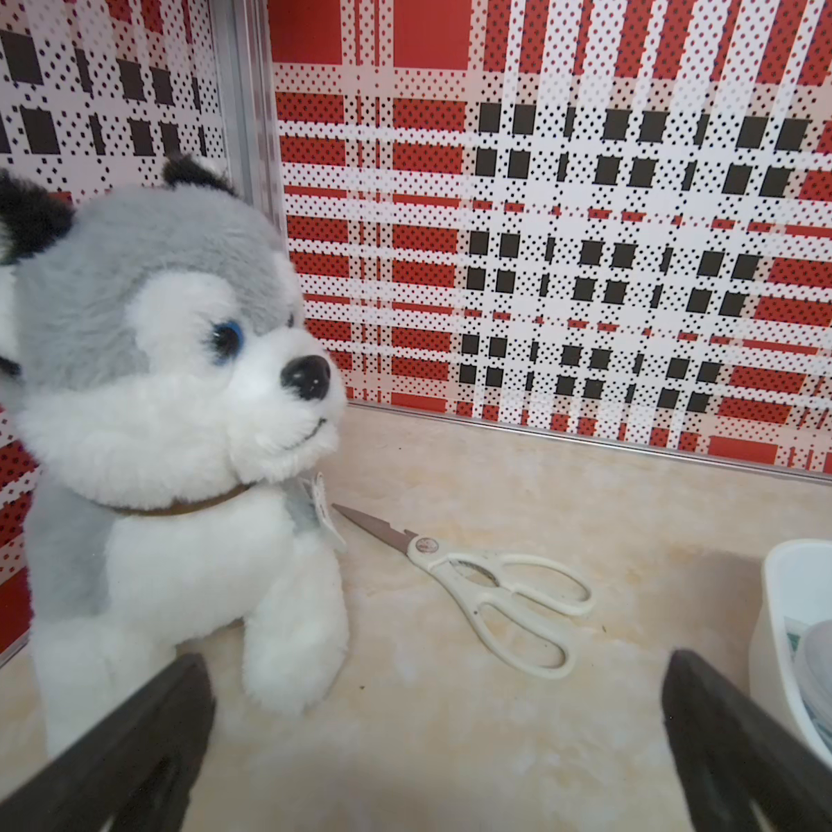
Which way would you flick the scissors, right or left from the camera's view, to shrink its gap to the plush dog?
Left

If the image were flipped vertically, which would be further left, the plush dog or the scissors?
The plush dog

